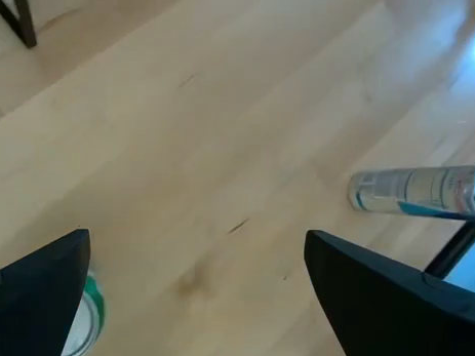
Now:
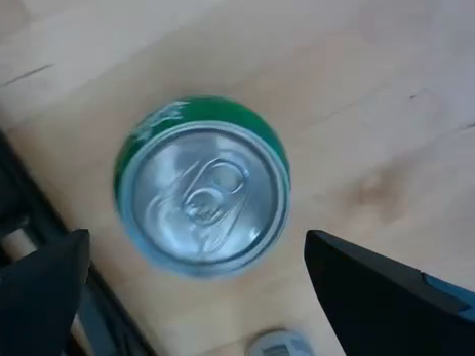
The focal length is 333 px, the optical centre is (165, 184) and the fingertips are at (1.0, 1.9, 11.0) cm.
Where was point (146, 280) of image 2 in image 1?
out of view
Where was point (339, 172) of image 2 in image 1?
[167, 277]
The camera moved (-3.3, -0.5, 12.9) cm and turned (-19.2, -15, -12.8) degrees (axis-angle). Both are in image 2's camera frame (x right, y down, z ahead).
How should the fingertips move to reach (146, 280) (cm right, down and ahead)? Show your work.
Match in image 1: out of view, so can't triangulate
Depth ≈ 27.0 cm
Right of the camera = (x - centre x) * depth / focal length = (146 - 165) * 27.0 / 333 = -1.5 cm
Down from the camera = (y - centre y) * depth / focal length = (280 - 184) * 27.0 / 333 = 7.8 cm
From the fingertips = (right, down, depth) - fingertips = (-1.5, 7.8, 27.0) - (1.0, 1.9, 11.0) = (-2.5, 5.9, 16.0) cm
Between the fingers? no
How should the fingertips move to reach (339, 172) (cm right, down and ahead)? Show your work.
Match in image 1: (167, 277)
Lens distortion: small
Corrected for the turn = (167, 277) rotated by (19.2, 15, 12.8) degrees = (246, 172)
Disparity in x = 246 - 339 = -93 px
Pixels from centre = 246 - 165 = 81 px
Depth = (focal length * move right - pixels from centre * move ahead) / disparity = (333 * (-3.3) - 81 * 12.9) / (-93) = (-1098.9 - 1044.9) / (-93) = -2143.8 / (-93) = 23.1 cm
Right of the camera = (x - centre x) * depth / focal length = (339 - 165) * 23.1 / 333 = 12.1 cm
Down from the camera = (y - centre y) * depth / focal length = (172 - 184) * 23.1 / 333 = -0.8 cm
From the fingertips = (right, down, depth) - fingertips = (12.1, -0.8, 23.1) - (1.0, 1.9, 11.0) = (11.1, -2.7, 12.1) cm
Between the fingers? no
